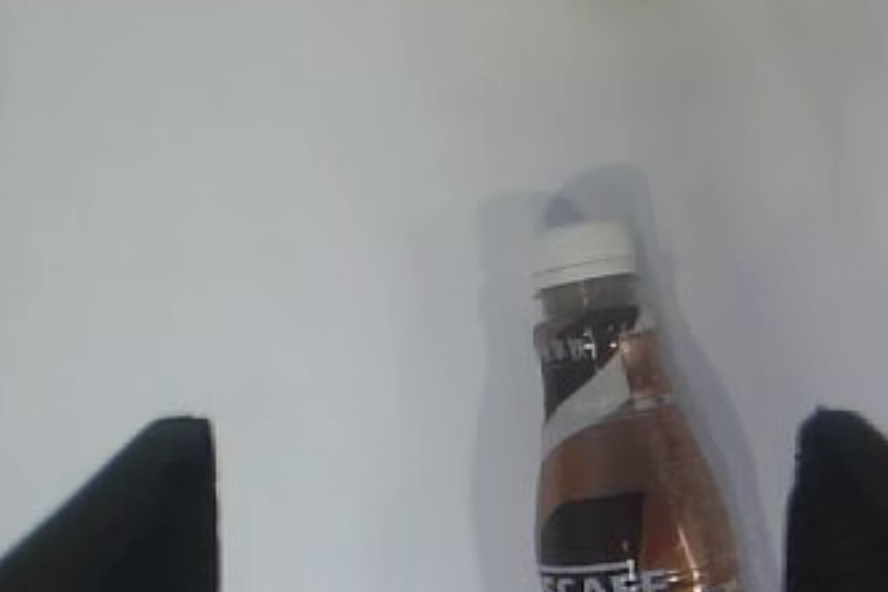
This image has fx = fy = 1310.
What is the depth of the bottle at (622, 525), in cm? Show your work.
Actual span ≈ 5.6 cm
Edges: (536, 541), (725, 507)
Apparent span = √((725 - 536)² + (541 - 507)²) = 192 px
Distance = focal length · actual span / apparent span = 1310 · 5.6 / 192 = 38.2 cm
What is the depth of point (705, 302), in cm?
42.5
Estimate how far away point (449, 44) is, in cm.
43.7
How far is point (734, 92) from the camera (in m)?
0.435
